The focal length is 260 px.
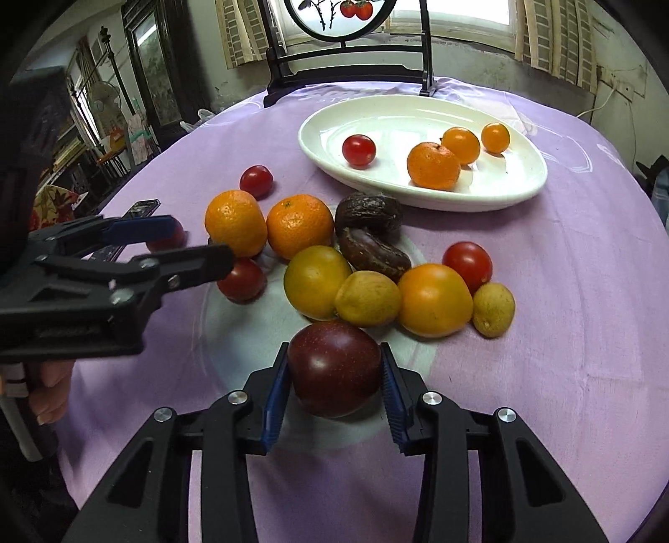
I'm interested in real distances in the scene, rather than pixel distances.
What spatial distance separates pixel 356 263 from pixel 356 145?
128 millimetres

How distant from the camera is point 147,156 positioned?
131.6cm

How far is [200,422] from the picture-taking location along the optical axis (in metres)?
0.065

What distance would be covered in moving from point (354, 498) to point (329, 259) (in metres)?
0.119

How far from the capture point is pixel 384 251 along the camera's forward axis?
12.9cm

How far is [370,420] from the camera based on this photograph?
0.360 feet

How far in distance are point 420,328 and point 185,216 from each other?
25.3 centimetres

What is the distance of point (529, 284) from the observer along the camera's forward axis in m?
0.134

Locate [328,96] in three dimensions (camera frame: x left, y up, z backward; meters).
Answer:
(0.013, 0.358, -0.396)

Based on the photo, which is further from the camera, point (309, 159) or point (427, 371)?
point (309, 159)

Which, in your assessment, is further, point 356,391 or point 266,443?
point 356,391

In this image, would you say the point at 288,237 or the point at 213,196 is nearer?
the point at 288,237

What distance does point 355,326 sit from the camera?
10.6 centimetres

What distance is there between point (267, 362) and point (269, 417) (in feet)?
0.217

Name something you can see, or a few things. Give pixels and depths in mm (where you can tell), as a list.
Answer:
- dark red plum [335, 368]: 91 mm
- white oval plate [523, 184]

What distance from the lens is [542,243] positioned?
150 millimetres

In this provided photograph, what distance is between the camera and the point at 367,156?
20.3 centimetres

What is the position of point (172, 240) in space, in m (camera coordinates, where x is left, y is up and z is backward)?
(0.142, 0.038, -0.189)
